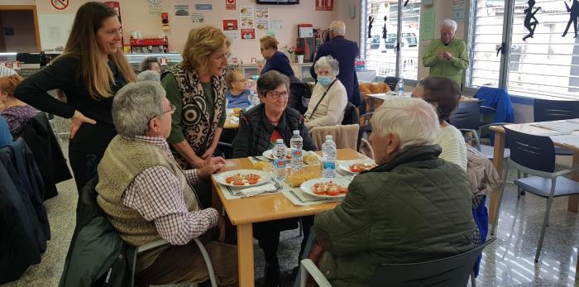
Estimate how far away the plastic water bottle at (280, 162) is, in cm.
225.2
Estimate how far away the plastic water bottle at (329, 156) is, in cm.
229.5
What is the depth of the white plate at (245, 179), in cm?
217.0
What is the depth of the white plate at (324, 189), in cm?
198.9
